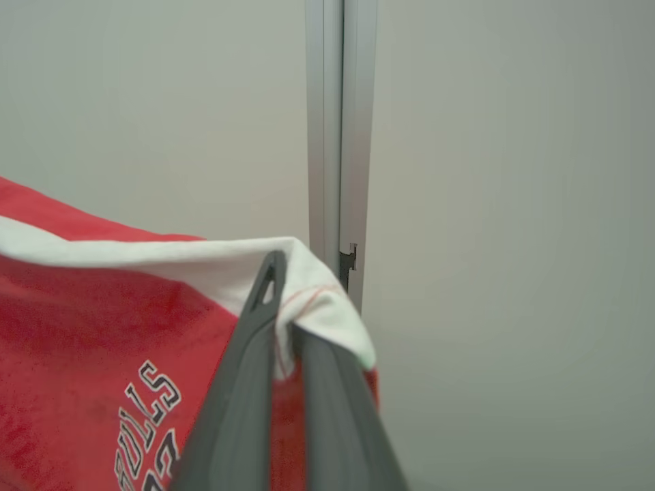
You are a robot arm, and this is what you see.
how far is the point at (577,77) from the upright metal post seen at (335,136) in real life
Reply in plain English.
It's about 21.0 cm.
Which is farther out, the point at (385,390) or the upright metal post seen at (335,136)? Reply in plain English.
That would be the point at (385,390).
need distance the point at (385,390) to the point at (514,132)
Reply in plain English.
It comes to 33.6 cm.
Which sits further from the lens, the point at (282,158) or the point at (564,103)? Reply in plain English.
My answer is the point at (282,158).
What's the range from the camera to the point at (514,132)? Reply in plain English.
31.1 cm, roughly.
